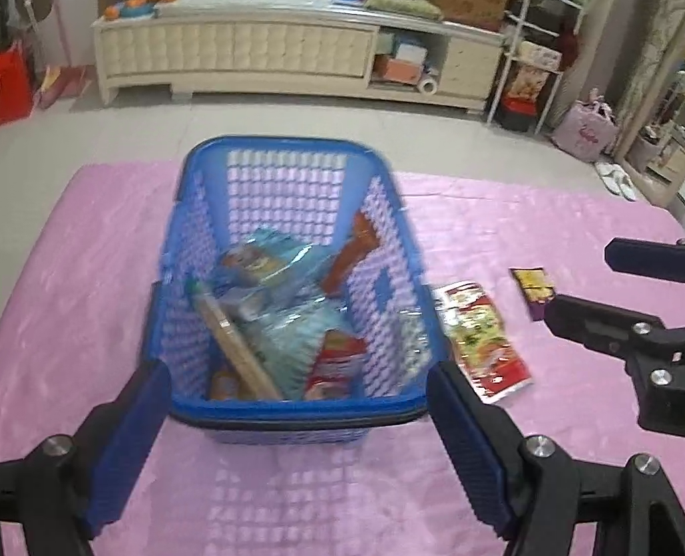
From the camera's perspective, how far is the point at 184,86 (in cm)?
139.5

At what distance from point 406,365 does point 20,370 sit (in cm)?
33.8

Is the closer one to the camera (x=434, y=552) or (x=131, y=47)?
(x=434, y=552)

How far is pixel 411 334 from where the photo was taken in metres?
0.264

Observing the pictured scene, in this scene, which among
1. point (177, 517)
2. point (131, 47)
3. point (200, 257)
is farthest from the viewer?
point (131, 47)

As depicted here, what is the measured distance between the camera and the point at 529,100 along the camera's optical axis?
1602 mm

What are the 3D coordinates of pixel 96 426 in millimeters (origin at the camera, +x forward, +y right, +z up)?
(76, -54, -35)

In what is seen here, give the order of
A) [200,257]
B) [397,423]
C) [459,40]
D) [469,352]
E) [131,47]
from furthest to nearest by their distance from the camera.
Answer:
[459,40] > [131,47] > [469,352] > [200,257] > [397,423]

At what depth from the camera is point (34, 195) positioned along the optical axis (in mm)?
1003

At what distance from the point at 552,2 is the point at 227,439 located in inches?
74.32

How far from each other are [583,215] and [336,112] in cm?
115.8

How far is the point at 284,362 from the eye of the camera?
12.09 inches

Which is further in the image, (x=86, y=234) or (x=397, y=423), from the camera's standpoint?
(x=86, y=234)

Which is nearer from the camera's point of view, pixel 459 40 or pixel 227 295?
pixel 227 295

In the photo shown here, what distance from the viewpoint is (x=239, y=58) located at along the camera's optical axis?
1358 millimetres

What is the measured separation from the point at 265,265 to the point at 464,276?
22.9cm

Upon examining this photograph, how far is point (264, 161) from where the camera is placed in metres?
0.362

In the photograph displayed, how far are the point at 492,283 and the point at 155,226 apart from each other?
0.394 m

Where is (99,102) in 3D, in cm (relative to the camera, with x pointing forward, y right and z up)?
(138.2, -101.3, 74.2)

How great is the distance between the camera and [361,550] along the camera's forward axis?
0.255 m

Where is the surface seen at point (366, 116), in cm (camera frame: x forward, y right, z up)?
(153.2, 10.6, 64.0)

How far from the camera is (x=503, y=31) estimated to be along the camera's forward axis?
1.428 meters

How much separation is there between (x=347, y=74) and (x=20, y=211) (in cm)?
130.5
